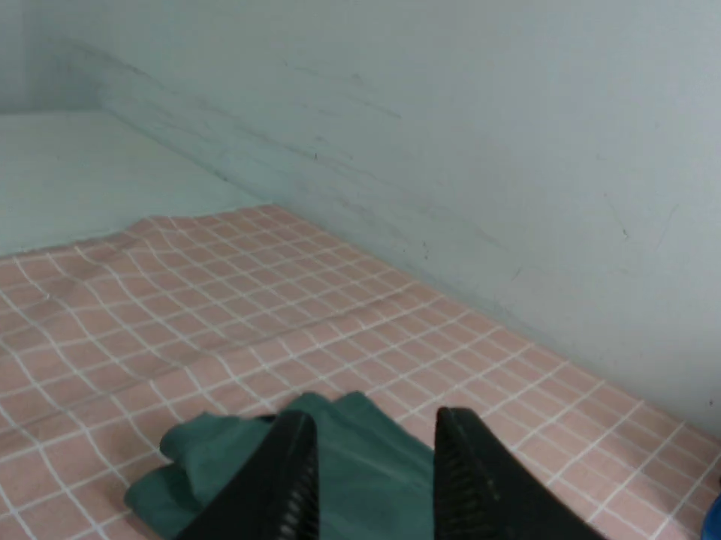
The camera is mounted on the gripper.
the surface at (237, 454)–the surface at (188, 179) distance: 0.77 m
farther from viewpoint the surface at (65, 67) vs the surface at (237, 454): the surface at (65, 67)
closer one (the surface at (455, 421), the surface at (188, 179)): the surface at (455, 421)
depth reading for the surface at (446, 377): 0.76 m
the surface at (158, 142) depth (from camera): 1.37 m
